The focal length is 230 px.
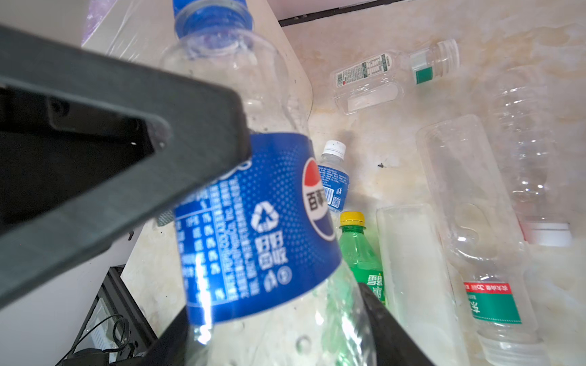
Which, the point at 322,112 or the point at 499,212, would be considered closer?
the point at 499,212

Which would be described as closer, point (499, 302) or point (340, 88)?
point (499, 302)

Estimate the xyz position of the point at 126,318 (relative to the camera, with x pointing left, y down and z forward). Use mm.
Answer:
(364, 276, 503)

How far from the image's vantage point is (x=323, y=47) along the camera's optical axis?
458mm

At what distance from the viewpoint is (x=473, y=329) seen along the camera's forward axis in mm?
240

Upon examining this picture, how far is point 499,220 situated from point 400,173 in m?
0.120

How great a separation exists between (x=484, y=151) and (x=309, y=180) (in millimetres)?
241

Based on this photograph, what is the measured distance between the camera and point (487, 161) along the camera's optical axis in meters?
0.223

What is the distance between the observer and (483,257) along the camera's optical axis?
21.0 cm

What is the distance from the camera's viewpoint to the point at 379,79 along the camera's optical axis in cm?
30.9

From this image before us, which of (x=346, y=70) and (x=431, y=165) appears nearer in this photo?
(x=431, y=165)

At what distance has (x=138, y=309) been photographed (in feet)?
1.666

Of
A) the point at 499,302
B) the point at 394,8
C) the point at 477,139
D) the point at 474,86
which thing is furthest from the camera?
the point at 394,8

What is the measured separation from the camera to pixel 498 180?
0.216m

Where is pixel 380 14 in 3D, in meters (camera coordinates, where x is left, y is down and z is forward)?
(-0.161, -0.293, 0.409)

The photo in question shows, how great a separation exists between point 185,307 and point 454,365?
23.3 cm

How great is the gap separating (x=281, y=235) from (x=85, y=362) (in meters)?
0.457

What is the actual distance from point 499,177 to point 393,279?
0.432 ft

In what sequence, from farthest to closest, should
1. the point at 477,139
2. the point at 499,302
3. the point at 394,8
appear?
the point at 394,8 > the point at 477,139 > the point at 499,302

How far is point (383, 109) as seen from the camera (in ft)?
1.159

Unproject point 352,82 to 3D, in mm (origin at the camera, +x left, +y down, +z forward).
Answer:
(-85, -136, 323)

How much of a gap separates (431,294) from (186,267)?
0.763ft

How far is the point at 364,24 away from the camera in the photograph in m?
0.422
